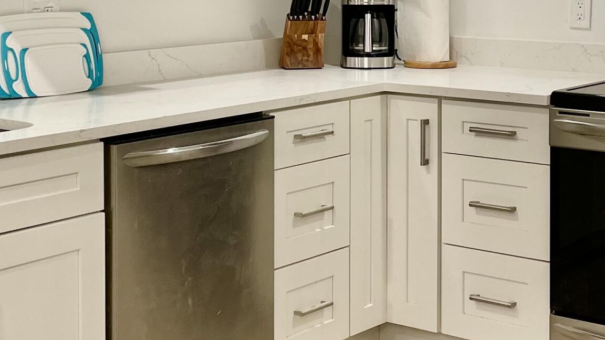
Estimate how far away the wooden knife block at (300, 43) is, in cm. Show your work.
Edges: (302, 19), (302, 68)
Physical span ≈ 17.4 cm
Span in the image = 68 - 19 = 49 px
Focal length ≈ 1140 px
Depth = focal length * physical span / span in the image = 1140 * 17.4 / 49 = 404.8 cm
